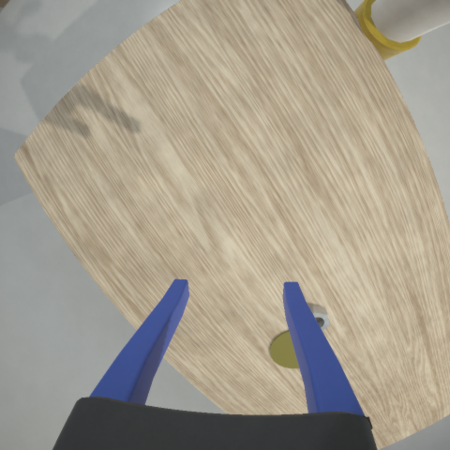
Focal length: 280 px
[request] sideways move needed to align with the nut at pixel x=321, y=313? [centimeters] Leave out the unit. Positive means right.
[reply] 11.2
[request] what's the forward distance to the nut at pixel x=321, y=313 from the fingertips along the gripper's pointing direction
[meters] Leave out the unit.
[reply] 0.185
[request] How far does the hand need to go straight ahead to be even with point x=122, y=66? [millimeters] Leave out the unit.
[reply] 214
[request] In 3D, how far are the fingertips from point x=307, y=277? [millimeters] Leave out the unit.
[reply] 253
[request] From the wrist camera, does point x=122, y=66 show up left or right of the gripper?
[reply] left
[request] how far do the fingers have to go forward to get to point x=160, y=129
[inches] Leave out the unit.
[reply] 8.3
